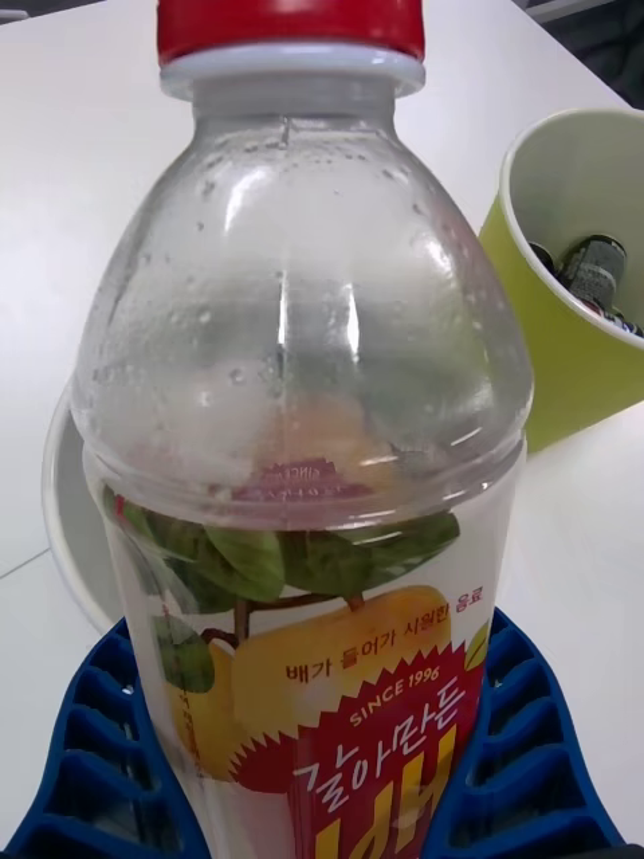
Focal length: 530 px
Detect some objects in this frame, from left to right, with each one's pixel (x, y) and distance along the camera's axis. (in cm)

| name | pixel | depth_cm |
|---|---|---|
| white bowl | [74, 525] | 22.2 |
| black battery | [542, 254] | 45.2 |
| yellow-green cup | [570, 177] | 40.6 |
| black battery | [592, 270] | 41.8 |

